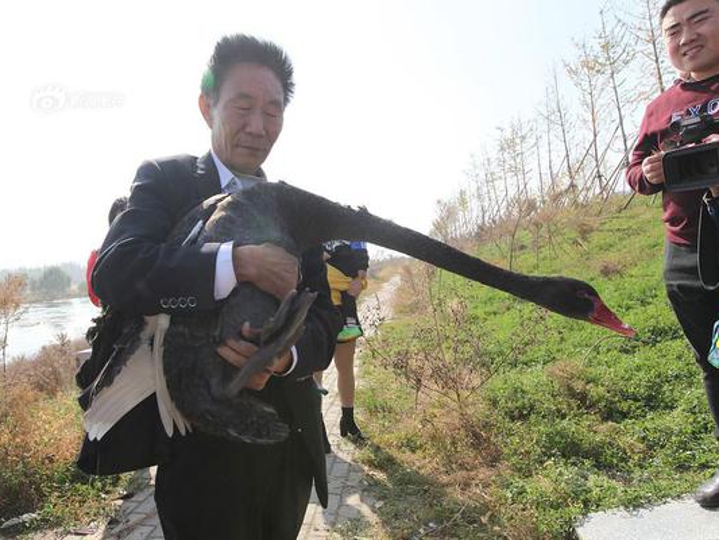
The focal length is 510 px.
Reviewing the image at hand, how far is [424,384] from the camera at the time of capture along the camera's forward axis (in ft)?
19.7

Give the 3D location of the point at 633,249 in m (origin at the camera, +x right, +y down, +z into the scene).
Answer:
(6.69, -0.51, 12.70)

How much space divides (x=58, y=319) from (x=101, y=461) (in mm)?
42444

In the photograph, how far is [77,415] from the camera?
6.38 m

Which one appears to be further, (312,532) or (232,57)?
(312,532)

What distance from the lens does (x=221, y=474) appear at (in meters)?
1.67

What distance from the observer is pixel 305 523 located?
4012 millimetres

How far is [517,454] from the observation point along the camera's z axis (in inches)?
178

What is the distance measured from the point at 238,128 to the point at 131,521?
12.6ft

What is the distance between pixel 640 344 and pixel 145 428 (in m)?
6.81

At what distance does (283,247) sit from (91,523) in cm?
411

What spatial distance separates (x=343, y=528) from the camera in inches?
150

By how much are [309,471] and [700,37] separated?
2.89 meters

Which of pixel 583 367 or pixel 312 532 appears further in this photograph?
pixel 583 367

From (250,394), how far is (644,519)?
2884mm

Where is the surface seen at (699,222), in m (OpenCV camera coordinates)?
(1.78, -0.25, 2.73)

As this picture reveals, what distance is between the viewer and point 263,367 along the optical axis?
1.30m

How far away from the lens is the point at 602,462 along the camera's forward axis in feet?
13.9

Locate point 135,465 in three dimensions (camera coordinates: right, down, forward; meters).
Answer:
(-0.71, 0.61, 1.59)

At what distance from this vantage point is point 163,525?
1.70 metres

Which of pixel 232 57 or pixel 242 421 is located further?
pixel 232 57

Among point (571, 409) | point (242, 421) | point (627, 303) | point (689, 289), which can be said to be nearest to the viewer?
point (242, 421)

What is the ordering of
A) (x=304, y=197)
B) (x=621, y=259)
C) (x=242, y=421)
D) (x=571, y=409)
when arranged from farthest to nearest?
(x=621, y=259) > (x=571, y=409) > (x=304, y=197) > (x=242, y=421)
